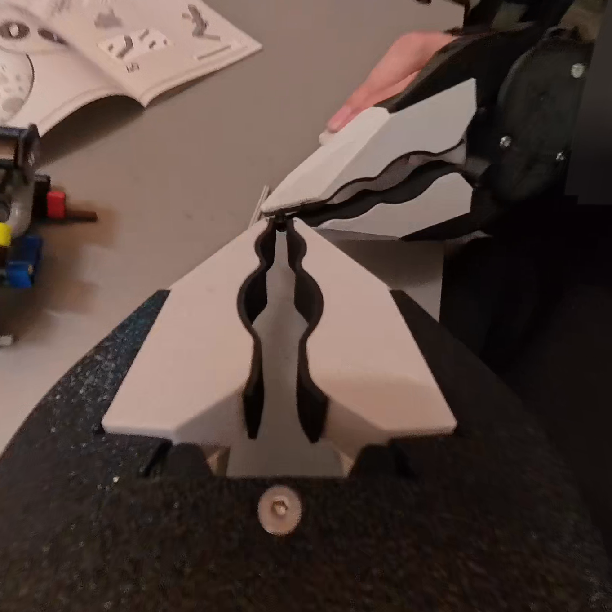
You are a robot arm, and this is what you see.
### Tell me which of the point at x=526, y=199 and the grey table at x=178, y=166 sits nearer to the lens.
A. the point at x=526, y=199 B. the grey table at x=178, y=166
A

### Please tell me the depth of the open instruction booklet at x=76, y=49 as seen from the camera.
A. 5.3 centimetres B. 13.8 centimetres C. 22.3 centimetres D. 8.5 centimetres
C

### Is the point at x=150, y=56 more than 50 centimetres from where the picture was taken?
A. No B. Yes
A

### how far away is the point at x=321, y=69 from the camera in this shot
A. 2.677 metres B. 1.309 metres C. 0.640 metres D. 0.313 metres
D

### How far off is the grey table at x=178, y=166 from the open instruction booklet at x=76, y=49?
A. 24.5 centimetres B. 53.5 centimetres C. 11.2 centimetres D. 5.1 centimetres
C

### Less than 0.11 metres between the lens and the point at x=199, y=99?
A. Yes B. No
B

